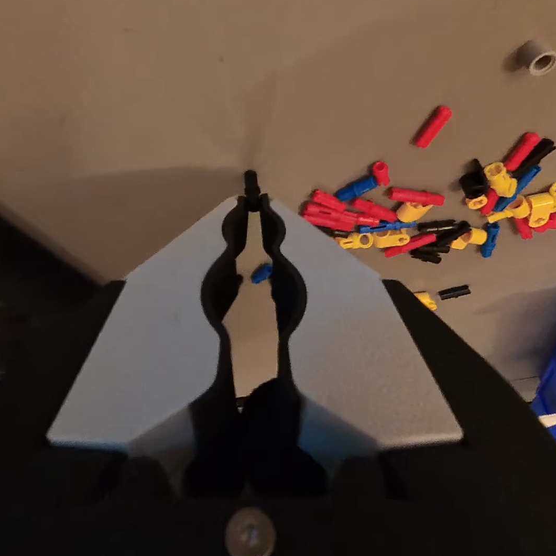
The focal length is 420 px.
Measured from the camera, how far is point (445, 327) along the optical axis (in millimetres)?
86

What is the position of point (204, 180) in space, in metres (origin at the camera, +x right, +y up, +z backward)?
(-0.028, 0.038, -0.157)

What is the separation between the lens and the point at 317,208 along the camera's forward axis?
6.73 inches

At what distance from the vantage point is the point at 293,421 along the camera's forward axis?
74mm

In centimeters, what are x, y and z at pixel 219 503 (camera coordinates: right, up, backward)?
(-0.7, -2.8, -5.5)

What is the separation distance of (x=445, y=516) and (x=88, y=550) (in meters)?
0.044

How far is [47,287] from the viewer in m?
0.183

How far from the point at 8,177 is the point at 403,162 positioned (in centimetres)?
14.6

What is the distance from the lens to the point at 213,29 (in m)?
0.109

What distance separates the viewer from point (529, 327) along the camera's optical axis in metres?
0.307

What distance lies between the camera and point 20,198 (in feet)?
0.510

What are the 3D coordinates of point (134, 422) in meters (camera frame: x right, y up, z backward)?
(-0.023, -0.022, -0.067)

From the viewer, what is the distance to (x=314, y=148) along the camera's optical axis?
148 millimetres

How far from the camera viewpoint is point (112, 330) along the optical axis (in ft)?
0.272
